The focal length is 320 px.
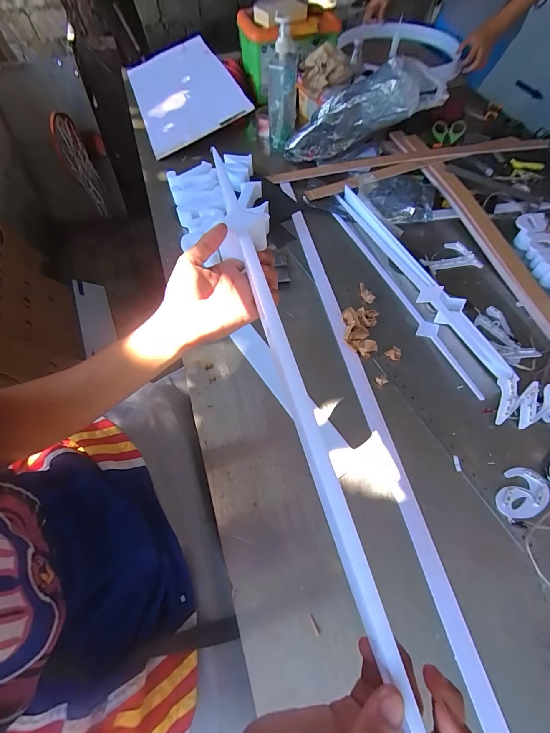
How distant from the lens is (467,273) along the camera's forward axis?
738 mm

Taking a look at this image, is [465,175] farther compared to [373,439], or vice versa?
[465,175]

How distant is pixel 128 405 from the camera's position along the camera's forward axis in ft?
1.737

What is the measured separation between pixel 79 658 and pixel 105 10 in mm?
2792

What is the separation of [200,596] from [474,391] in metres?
0.569

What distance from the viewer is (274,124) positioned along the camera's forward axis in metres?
0.943

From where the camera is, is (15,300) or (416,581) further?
(15,300)

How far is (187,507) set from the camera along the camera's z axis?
469mm

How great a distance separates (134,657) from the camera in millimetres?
346

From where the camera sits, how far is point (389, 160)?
2.929ft

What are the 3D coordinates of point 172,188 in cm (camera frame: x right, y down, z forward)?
(-27.7, -48.3, 85.9)

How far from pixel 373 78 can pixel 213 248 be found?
807 mm

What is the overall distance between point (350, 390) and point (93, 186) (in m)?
2.000

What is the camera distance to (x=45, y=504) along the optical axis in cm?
37.7

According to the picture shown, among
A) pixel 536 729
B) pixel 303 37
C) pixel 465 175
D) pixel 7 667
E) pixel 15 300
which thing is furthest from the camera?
pixel 15 300

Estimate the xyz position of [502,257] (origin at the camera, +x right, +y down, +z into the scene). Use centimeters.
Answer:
(55.4, -26.6, 77.2)

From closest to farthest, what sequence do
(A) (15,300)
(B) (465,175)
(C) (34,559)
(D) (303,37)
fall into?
(C) (34,559), (B) (465,175), (D) (303,37), (A) (15,300)

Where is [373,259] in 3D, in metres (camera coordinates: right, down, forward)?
(0.233, -0.253, 0.750)

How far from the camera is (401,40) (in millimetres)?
1344

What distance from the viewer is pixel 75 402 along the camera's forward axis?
33.4 cm

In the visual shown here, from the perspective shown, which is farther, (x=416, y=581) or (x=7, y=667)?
(x=416, y=581)

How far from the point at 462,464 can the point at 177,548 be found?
459 millimetres

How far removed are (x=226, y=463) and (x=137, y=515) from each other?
163 mm
